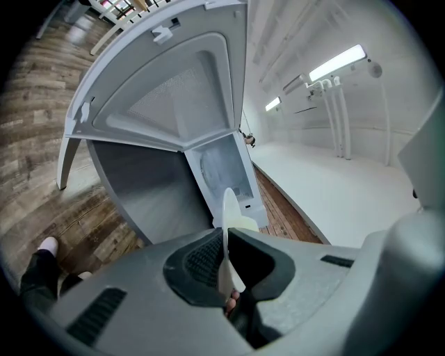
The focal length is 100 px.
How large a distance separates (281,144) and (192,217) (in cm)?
415.9

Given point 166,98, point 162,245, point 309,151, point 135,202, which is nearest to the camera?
point 162,245

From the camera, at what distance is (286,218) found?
99.5cm

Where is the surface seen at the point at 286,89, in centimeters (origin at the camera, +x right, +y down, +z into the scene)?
(165.4, -231.7, 204.6)

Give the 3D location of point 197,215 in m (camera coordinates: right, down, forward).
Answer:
(-0.099, 0.152, 0.386)

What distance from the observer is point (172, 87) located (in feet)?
0.36

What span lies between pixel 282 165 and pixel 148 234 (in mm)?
2244

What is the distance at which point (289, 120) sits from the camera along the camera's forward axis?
2.92m

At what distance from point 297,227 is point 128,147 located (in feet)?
4.18

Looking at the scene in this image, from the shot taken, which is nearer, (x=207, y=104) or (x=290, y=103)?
(x=207, y=104)

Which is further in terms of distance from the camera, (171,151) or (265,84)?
(265,84)

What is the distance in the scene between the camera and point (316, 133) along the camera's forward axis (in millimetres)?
2036

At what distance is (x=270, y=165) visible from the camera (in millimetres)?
2176

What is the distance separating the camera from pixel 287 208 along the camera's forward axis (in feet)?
3.64

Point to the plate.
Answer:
[229,208]

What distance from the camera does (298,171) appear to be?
1.51 metres

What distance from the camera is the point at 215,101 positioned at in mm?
177

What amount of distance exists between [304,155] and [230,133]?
2408 mm
